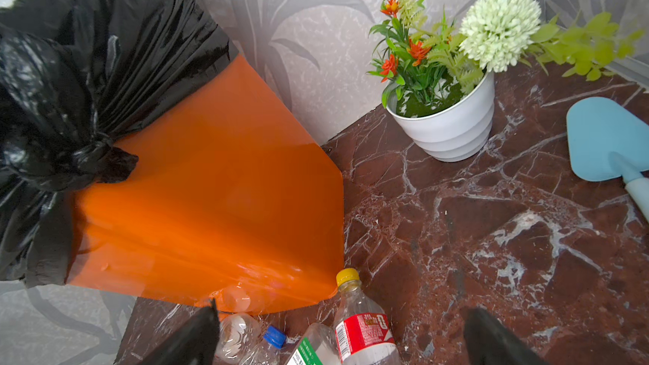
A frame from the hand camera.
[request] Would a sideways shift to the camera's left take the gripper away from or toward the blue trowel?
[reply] Away from
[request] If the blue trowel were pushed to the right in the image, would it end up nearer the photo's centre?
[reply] No
